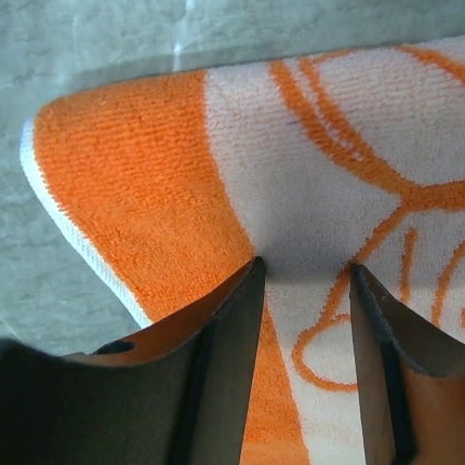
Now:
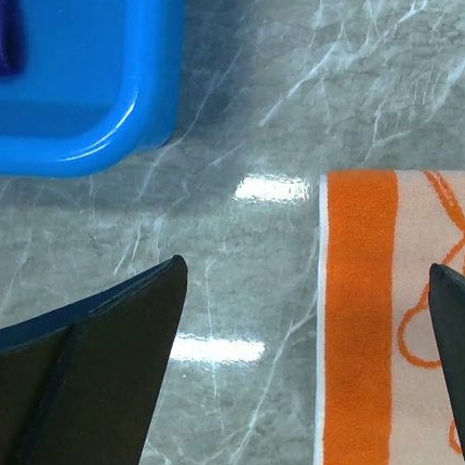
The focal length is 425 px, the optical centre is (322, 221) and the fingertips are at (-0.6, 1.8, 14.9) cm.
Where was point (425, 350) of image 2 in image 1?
[342, 372]
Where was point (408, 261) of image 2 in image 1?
[286, 260]
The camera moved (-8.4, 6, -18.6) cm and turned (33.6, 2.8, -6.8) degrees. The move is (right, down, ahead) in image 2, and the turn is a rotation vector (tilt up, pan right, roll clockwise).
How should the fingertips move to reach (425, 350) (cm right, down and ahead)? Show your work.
Same point in image 1: (342, 372)
Lens distortion: small
With the camera's turn undone = (342, 372) rotated by (-33.6, -2.8, 6.8) degrees = (277, 788)
Disparity in y = 788 − 350 = 438 px
Pixels from centre = 788 − 221 = 567 px
Depth = (focal length × move down − pixels from centre × move ahead) / disparity = (425 × 6 − 567 × (-18.6)) / 438 = (2550 − (-10546.2)) / 438 = 13096.2 / 438 = 29.9 cm
Right of the camera = (x − centre x) × depth / focal length = (425 − 322) × 29.9 / 425 = 7.2 cm
Down from the camera = (y − centre y) × depth / focal length = (350 − 221) × 29.9 / 425 = 9.1 cm
Offset = (right, down, depth) − fingertips = (7.2, 9.1, 29.9) − (-0.6, 1.8, 14.9) = (7.8, 7.3, 15.0) cm
Would the fingertips close on that exact spot? no
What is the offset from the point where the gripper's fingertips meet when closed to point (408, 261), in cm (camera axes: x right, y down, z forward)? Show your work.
Same point in image 1: (286, 260)
Lens distortion: small
With the camera's turn undone = (286, 260) rotated by (-33.6, -2.8, 6.8) degrees = (228, 556)
Disparity in y = 556 − 261 = 295 px
Pixels from centre = 556 − 221 = 335 px
Depth = (focal length × move down − pixels from centre × move ahead) / disparity = (425 × 6 − 335 × (-18.6)) / 295 = (2550 − (-6231)) / 295 = 8781 / 295 = 29.8 cm
Right of the camera = (x − centre x) × depth / focal length = (408 − 322) × 29.8 / 425 = 6.0 cm
Down from the camera = (y − centre y) × depth / focal length = (261 − 221) × 29.8 / 425 = 2.8 cm
Offset = (right, down, depth) − fingertips = (6.0, 2.8, 29.8) − (-0.6, 1.8, 14.9) = (6.6, 1.0, 14.9) cm
Would the fingertips close on that exact spot? no
